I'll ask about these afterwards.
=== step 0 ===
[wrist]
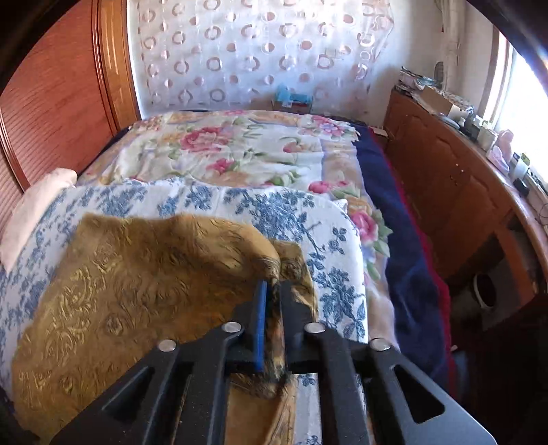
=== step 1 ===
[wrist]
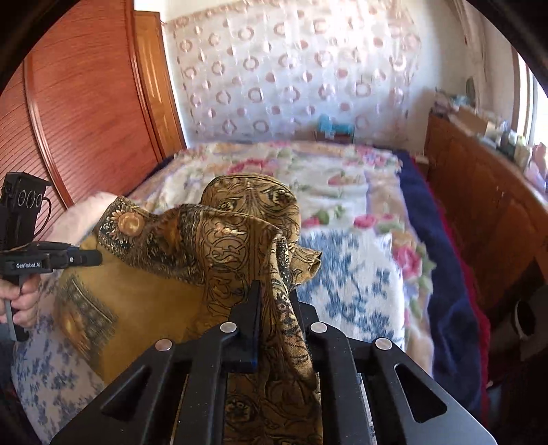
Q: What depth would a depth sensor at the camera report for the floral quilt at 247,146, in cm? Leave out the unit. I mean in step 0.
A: 82.3
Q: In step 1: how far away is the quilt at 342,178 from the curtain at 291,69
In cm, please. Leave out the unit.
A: 120.2
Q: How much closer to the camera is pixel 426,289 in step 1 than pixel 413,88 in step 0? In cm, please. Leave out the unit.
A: 60.8
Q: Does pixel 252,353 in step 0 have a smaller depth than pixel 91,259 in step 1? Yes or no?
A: yes
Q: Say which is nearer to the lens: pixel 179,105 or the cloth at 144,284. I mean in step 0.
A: cloth at 144,284
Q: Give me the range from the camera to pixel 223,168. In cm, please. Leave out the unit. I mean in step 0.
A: 70.5
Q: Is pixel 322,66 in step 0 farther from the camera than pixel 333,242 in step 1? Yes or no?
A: yes
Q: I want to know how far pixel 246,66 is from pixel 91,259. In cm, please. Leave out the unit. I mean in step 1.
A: 187.8
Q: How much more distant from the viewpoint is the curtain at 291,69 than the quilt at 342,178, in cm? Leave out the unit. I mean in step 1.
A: 48.0
